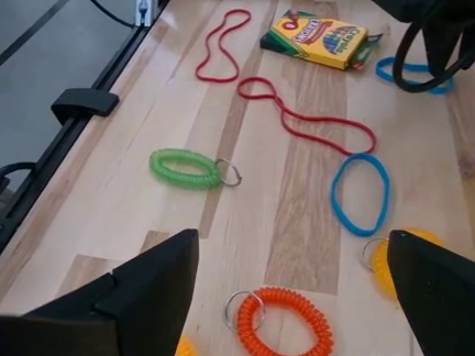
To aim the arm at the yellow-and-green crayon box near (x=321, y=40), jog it 5.3 centimeters to the right and 6.4 centimeters up.
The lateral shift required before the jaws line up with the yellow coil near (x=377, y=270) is 6.3 centimeters to the right.
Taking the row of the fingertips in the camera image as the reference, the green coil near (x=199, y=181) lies above it.
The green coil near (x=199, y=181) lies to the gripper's left.
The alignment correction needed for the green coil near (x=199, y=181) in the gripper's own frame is 5.7 centimeters to the left and 4.0 centimeters down.
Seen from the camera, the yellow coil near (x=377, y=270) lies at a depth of 22.4 centimeters.
